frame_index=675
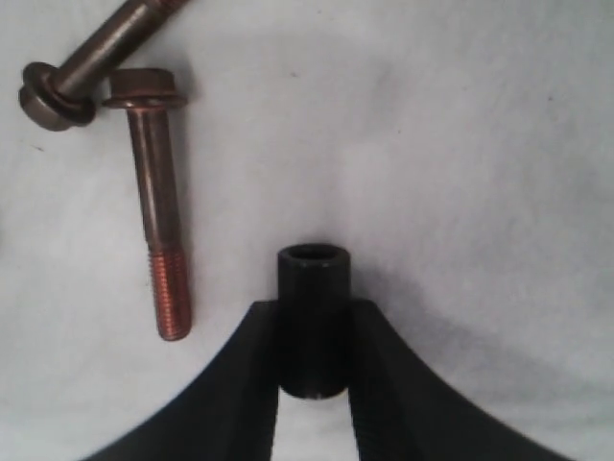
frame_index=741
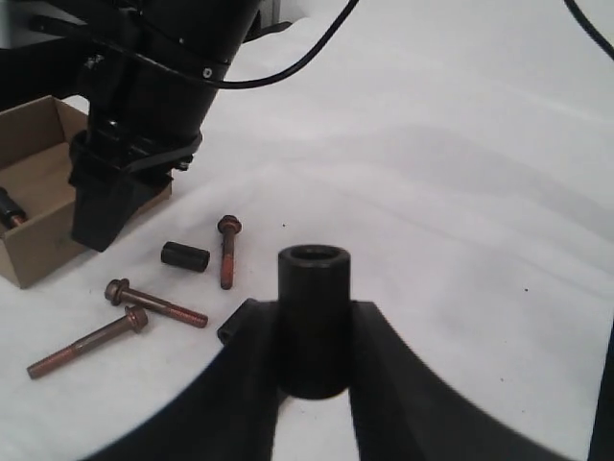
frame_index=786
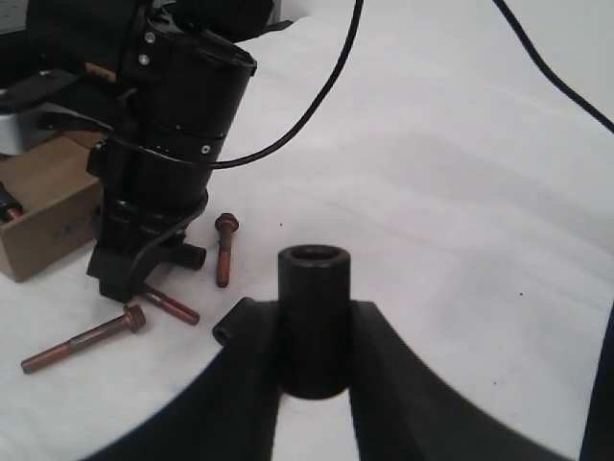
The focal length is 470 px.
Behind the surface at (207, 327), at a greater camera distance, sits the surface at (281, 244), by 7.9 centimetres.
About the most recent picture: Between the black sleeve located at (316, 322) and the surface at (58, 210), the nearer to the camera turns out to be the black sleeve located at (316, 322).
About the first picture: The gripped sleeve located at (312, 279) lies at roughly 10.6 centimetres from the camera.
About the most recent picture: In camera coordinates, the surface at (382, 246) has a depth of 42.4 centimetres.
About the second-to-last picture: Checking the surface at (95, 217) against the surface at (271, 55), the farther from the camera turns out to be the surface at (271, 55).
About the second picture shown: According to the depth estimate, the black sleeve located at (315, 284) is 10.5 centimetres from the camera.
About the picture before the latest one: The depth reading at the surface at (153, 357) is 30.9 centimetres.
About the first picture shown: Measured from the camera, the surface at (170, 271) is 12.8 centimetres away.
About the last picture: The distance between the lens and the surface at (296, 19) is 92.6 centimetres.
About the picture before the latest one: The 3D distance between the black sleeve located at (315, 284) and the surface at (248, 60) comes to 67.2 centimetres.
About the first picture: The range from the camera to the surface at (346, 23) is 11.0 centimetres.
